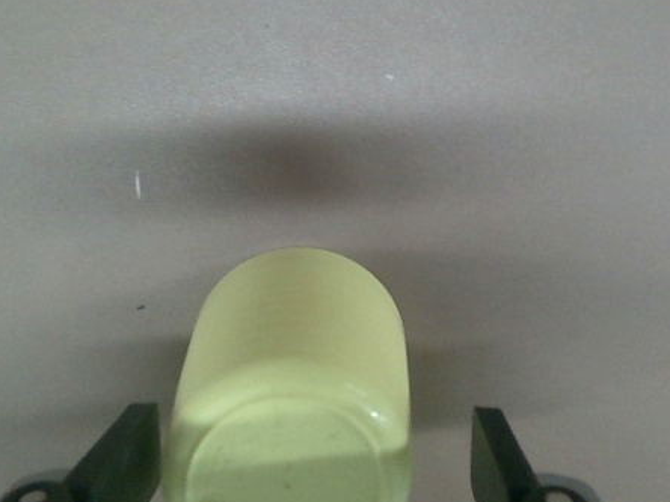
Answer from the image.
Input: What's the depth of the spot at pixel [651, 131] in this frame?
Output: approximately 8.0in
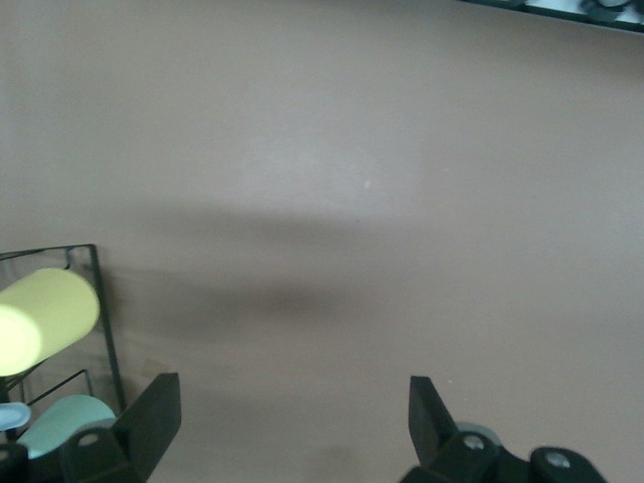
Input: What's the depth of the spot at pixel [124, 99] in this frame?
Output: approximately 16.3in
